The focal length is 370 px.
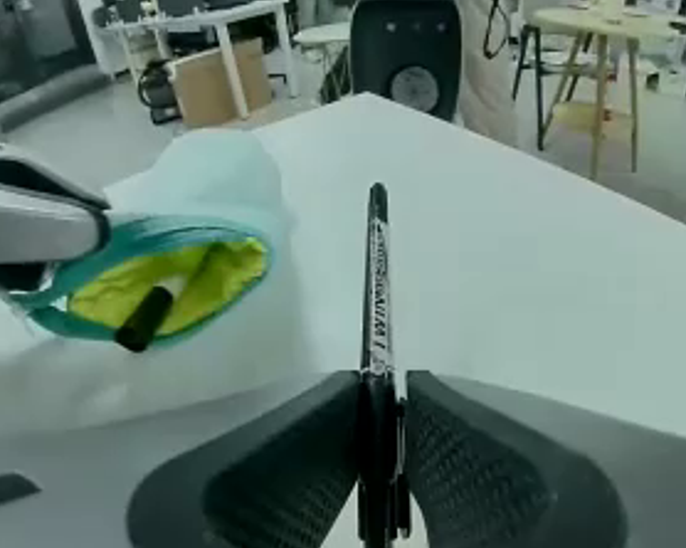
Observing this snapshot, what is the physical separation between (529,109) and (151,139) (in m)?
2.741

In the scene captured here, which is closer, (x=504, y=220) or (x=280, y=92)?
(x=504, y=220)

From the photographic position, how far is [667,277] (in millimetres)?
203

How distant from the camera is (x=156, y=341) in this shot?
0.777 ft

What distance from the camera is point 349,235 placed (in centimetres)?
29.0

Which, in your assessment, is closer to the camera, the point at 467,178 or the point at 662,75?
the point at 467,178

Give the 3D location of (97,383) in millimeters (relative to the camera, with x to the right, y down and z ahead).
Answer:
(-153, 73, 219)

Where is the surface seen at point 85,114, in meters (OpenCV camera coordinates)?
(-2.885, -1.600, 3.476)

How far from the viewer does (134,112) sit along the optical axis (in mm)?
3191

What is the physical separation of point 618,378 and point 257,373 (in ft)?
0.646

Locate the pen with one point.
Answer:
(376, 299)

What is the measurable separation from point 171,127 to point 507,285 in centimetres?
312.7

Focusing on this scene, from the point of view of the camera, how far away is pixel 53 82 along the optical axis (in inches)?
154.56

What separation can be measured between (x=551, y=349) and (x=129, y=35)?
4.652 m

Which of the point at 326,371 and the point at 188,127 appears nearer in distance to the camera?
the point at 326,371

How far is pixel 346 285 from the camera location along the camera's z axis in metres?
0.254

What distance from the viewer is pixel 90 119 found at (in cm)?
331.5

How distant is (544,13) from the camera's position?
46.26 inches
